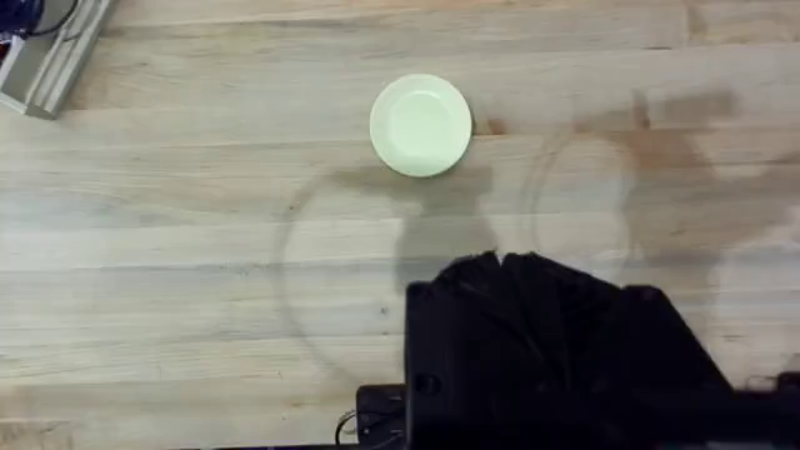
1. Tell me how wide the cream plate is.
The true width of the cream plate is 4.5 inches.
2. Kindly provide the distance between the dish rack located at (x=45, y=60) and the cream plate located at (x=420, y=119).
As the crow flies, the dish rack located at (x=45, y=60) to the cream plate located at (x=420, y=119) is 16.5 inches.
